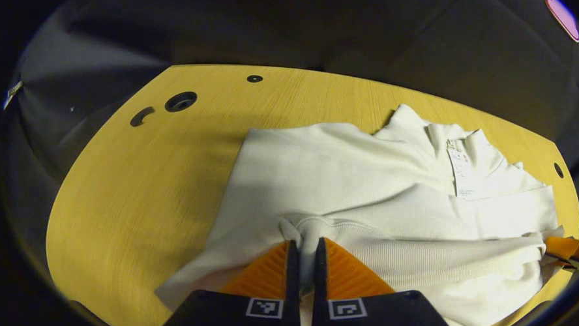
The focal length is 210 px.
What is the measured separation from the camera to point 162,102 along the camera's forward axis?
294mm

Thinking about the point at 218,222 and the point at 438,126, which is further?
the point at 438,126

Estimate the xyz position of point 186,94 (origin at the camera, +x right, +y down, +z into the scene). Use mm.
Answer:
(-176, -126, 303)

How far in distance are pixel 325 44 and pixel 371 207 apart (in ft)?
0.886

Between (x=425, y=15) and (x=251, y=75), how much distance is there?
0.298m

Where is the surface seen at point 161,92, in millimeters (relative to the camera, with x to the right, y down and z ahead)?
(-243, -144, 316)

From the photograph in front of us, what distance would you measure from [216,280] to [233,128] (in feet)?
0.632

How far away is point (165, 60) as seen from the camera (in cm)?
35.9

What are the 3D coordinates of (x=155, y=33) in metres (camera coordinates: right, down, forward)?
(-0.273, -0.278, 0.267)

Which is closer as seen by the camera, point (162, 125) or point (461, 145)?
point (461, 145)

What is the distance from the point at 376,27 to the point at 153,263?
403 millimetres

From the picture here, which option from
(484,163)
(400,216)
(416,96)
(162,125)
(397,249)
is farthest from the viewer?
(416,96)

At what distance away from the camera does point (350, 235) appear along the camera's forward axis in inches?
5.59

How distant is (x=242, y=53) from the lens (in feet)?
1.058

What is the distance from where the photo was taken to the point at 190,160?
218 millimetres

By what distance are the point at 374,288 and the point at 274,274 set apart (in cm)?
5.0

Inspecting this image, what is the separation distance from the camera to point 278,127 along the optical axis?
24.9 cm

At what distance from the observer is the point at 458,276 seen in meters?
0.104

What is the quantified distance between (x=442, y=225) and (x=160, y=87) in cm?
49.3

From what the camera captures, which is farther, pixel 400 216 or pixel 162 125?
pixel 162 125

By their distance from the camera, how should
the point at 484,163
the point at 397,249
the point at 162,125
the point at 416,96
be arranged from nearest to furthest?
the point at 397,249
the point at 484,163
the point at 162,125
the point at 416,96

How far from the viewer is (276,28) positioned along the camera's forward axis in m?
0.253

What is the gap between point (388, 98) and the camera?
292 mm
